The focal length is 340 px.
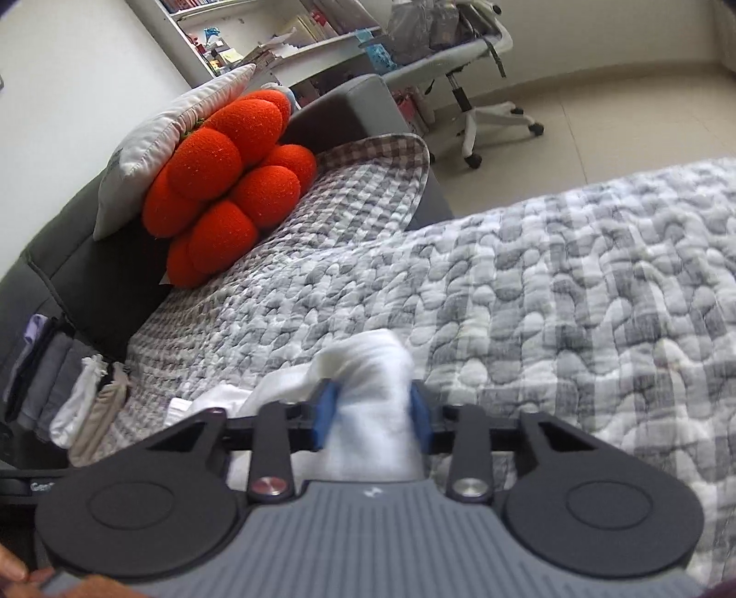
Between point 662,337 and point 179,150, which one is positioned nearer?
point 662,337

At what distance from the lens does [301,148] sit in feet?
1.908

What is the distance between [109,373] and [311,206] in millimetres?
456

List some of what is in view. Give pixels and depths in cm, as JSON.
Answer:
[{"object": "office chair", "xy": [462, 99], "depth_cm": 123.8}, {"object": "orange cushion", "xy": [225, 184], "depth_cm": 49.6}]

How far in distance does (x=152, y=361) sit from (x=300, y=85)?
4.822ft

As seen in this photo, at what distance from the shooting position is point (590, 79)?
1.252m

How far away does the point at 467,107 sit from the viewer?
125.8cm

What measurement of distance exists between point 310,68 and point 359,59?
0.513m

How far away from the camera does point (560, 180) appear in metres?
0.879

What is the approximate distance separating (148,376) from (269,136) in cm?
42.9

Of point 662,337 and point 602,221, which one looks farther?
point 602,221

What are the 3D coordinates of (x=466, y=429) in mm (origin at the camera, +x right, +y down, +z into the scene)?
(24, 31, 80)

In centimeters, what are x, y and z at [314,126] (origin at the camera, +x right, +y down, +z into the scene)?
(-10.9, -35.5, 61.1)

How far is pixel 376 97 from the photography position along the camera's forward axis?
1.990ft

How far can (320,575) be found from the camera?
37 millimetres

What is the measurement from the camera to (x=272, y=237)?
0.530m

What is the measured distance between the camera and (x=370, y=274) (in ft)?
0.848

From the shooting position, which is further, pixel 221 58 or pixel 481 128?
pixel 481 128
